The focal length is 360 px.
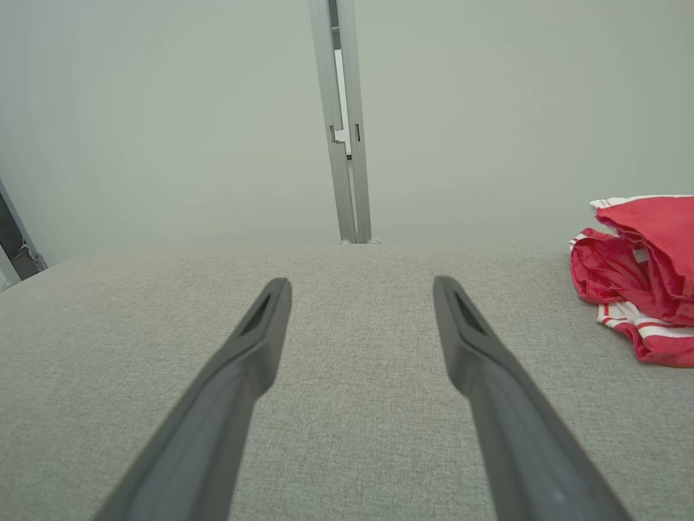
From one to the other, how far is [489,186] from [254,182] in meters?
0.54

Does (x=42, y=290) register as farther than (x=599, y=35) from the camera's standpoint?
No

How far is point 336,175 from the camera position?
0.81 meters

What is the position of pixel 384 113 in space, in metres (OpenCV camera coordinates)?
(0.078, -0.300, 0.727)

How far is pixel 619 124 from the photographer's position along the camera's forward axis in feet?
2.13

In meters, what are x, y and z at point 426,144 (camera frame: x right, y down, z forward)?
(0.166, -0.241, 0.738)

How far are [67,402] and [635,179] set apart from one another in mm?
936

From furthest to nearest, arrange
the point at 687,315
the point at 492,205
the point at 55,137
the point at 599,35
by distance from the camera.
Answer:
the point at 55,137, the point at 492,205, the point at 599,35, the point at 687,315

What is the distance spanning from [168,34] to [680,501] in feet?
3.27

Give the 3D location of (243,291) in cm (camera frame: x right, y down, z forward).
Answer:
(-12.1, 3.7, 41.8)

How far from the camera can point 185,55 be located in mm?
753

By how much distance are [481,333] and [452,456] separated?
0.568 ft

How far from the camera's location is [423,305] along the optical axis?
354 mm

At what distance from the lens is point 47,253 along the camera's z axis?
111.8 centimetres

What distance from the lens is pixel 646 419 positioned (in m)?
0.22

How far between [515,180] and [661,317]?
521mm

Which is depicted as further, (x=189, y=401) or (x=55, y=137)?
(x=55, y=137)

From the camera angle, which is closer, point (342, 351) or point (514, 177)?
point (342, 351)

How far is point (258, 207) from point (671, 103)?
2.832ft

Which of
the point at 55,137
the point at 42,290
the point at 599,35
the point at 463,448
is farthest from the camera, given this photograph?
the point at 55,137

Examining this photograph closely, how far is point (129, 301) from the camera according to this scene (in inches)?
16.93

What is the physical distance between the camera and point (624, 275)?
0.34m

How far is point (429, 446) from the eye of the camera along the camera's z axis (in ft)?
0.74
